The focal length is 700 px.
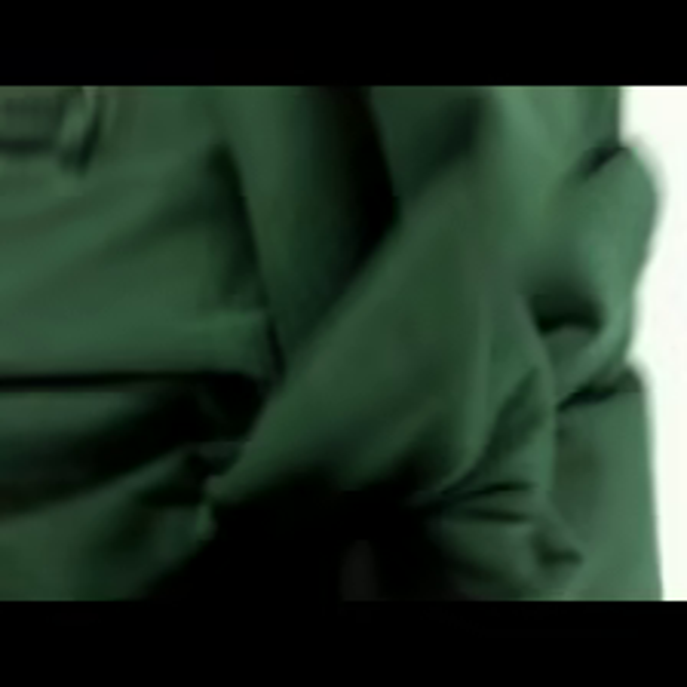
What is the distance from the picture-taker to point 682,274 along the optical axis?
0.20 meters

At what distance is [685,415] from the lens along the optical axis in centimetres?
20.1
